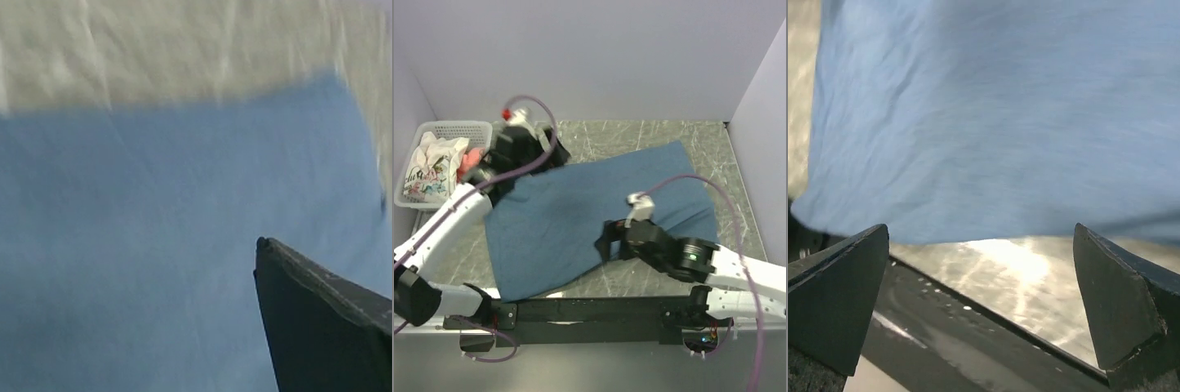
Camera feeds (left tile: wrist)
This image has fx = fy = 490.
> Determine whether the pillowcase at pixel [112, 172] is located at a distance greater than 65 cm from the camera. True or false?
false
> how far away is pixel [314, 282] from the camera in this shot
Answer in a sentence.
The camera is 11.0 cm from pixel [314, 282].
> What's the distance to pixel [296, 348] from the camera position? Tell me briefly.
Roughly 11.6 cm from the viewpoint.
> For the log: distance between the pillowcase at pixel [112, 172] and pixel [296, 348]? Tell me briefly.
Just about 37.7 cm.
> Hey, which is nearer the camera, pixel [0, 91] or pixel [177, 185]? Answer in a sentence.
Pixel [0, 91] is closer to the camera.
